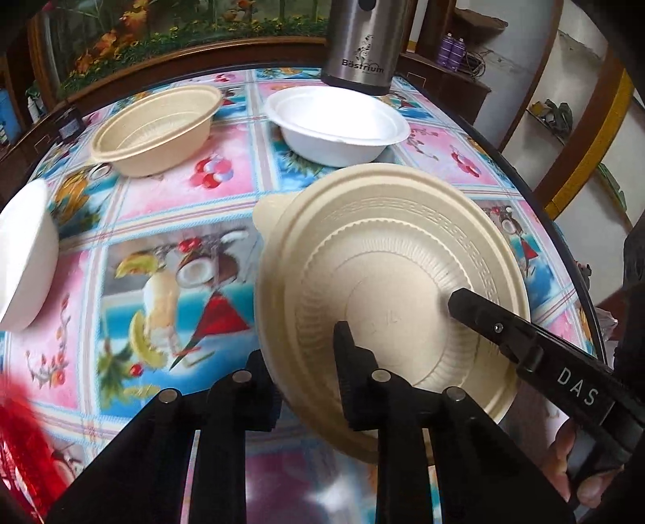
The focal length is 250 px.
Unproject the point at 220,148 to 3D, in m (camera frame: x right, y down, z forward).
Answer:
(-0.087, -0.113, 0.213)

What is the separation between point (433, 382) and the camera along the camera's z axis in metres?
0.119

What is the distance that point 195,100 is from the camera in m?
0.215

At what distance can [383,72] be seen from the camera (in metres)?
0.298

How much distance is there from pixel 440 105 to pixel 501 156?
166mm

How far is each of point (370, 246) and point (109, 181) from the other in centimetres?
26.1

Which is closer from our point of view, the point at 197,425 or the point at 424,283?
the point at 197,425

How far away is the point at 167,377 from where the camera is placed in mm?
111

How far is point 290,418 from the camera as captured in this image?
10.8cm

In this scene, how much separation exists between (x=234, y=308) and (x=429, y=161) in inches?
9.64

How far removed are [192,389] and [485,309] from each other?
0.527 feet

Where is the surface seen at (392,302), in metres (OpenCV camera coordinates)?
(0.050, 0.023, 0.144)

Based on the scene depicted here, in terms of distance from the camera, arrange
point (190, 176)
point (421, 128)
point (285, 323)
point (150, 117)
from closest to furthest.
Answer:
1. point (285, 323)
2. point (190, 176)
3. point (150, 117)
4. point (421, 128)

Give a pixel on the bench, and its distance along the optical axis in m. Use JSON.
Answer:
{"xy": [225, 201], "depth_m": 0.176}

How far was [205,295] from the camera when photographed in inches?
5.43

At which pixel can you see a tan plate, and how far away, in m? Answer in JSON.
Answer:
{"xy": [386, 290], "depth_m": 0.147}

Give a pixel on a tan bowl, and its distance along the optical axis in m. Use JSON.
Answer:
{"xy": [157, 128], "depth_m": 0.222}

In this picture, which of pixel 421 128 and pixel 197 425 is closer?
pixel 197 425

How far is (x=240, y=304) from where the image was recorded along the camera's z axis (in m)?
0.138

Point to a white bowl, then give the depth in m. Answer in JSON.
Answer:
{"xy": [338, 125], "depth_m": 0.229}

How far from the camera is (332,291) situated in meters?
0.139

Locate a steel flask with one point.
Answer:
(358,44)
